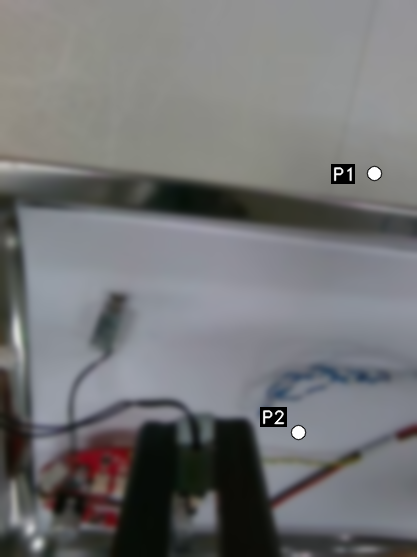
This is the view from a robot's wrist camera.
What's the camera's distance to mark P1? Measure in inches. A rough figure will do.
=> 6 in
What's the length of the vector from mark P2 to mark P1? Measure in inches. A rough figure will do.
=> 6 in
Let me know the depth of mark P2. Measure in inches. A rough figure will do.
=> 8 in
